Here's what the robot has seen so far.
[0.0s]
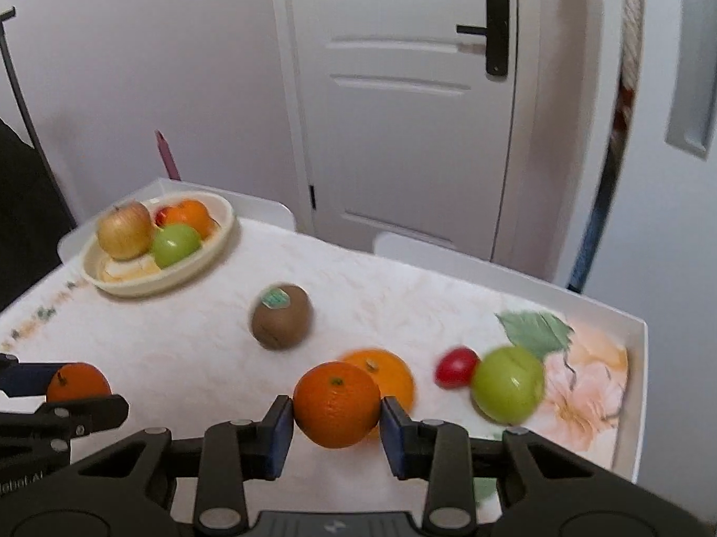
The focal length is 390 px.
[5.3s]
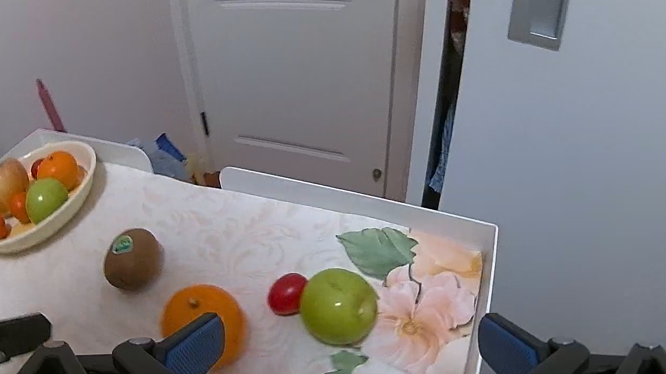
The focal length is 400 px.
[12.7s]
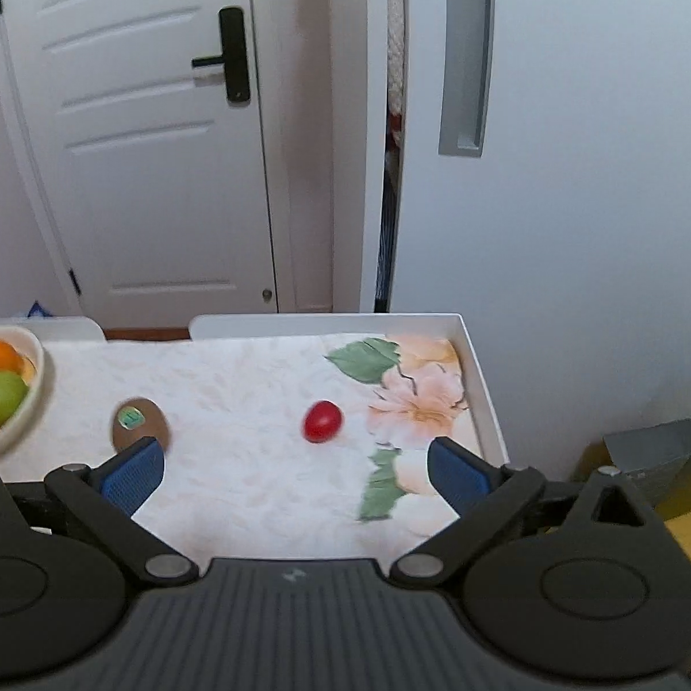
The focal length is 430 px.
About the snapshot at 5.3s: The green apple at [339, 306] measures 5 cm across.
